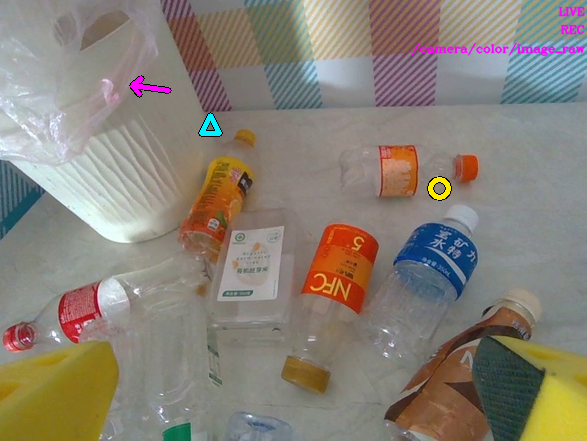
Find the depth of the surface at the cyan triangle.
about 648 mm
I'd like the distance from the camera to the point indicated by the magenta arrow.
about 344 mm
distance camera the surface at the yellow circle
about 421 mm
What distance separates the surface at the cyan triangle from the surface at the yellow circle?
about 413 mm
